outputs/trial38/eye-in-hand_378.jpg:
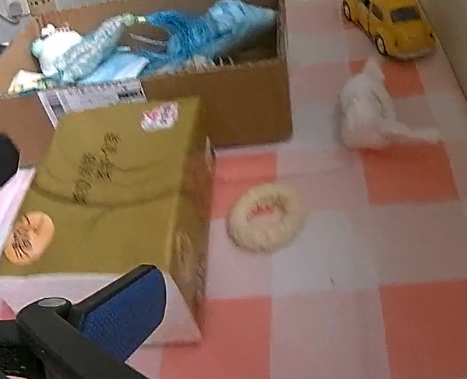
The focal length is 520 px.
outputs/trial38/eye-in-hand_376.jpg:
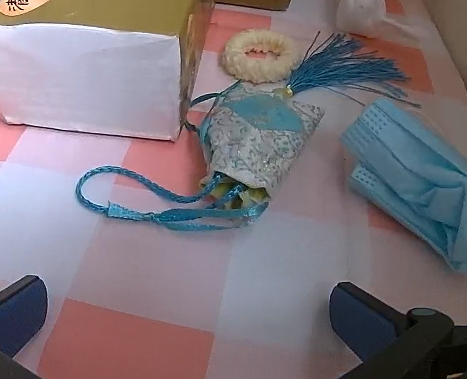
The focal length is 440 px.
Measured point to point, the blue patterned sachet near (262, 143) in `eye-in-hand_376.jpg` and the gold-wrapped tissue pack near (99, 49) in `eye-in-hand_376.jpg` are 8 centimeters apart.
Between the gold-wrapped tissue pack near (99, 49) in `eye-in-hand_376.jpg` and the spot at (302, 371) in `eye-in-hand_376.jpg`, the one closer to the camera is the spot at (302, 371) in `eye-in-hand_376.jpg`.
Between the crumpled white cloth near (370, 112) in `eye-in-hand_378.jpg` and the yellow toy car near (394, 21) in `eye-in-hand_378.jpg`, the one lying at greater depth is the yellow toy car.
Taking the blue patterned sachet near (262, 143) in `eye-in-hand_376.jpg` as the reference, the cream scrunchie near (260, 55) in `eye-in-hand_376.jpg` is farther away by 8 centimeters.
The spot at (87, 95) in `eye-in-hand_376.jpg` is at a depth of 18 centimeters.
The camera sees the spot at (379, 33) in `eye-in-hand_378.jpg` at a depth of 41 centimeters.
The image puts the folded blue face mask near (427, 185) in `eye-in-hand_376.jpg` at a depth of 17 centimeters.
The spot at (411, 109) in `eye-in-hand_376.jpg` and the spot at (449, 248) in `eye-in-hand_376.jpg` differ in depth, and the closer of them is the spot at (449, 248) in `eye-in-hand_376.jpg`.
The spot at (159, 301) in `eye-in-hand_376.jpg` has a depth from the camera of 15 centimeters.
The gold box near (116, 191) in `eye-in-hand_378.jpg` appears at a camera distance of 25 centimeters.
